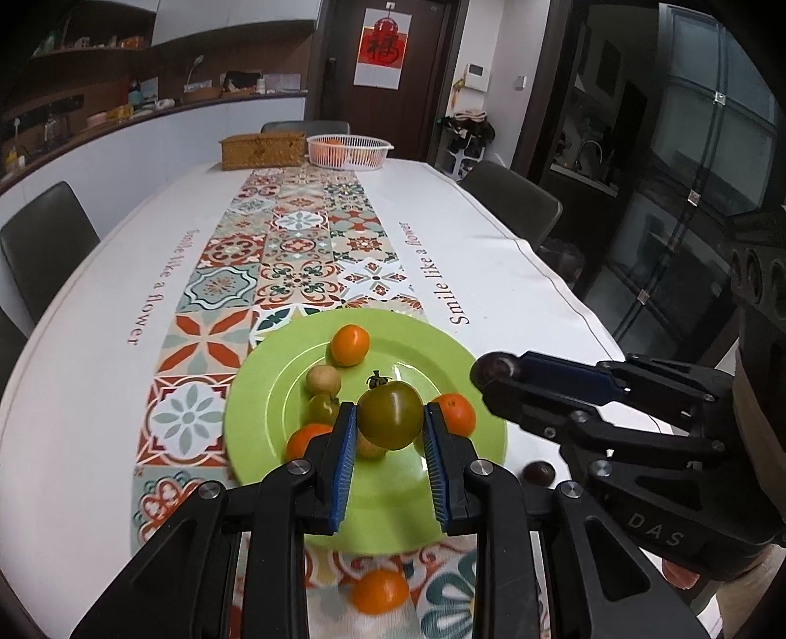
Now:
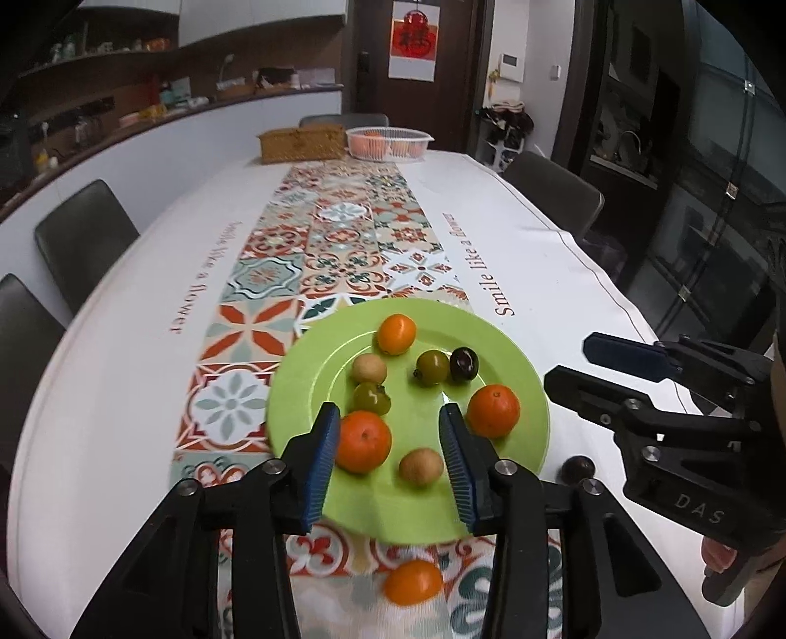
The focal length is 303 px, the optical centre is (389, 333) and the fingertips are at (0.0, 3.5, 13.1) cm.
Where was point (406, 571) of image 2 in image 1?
[371, 581]
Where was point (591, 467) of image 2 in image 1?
[551, 473]
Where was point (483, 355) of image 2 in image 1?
[438, 364]
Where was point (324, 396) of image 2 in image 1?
[279, 409]
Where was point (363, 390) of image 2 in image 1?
[317, 402]
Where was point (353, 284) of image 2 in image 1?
[308, 294]
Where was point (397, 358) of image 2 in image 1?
[350, 369]
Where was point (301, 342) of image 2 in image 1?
[256, 354]
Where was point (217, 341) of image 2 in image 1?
[173, 353]
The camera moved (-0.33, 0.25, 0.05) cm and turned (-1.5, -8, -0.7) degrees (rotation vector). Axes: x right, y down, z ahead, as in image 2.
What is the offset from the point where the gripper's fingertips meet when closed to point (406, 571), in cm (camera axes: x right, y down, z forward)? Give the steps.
Match in image 1: (371, 581)
Lens distortion: too large to triangulate
Depth ≈ 13.1 cm
Right of the camera ≈ 0.9 cm
Down from the camera ≈ 13.3 cm
Offset = (right, down, depth) - fingertips = (0.9, 13.3, 13.1) - (0.0, 3.5, 13.1) = (0.9, 9.8, 0.0) cm
Between the fingers? no
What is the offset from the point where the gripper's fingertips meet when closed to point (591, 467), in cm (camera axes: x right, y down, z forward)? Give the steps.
Match in image 1: (551, 473)
Lens distortion: too large to triangulate
Depth ≈ 17.8 cm
Right of the camera ≈ 15.6 cm
Down from the camera ≈ 10.3 cm
Offset = (right, down, depth) - fingertips = (15.6, 10.3, 17.8) - (0.0, 3.5, 13.1) = (15.6, 6.8, 4.7) cm
Between the fingers? no
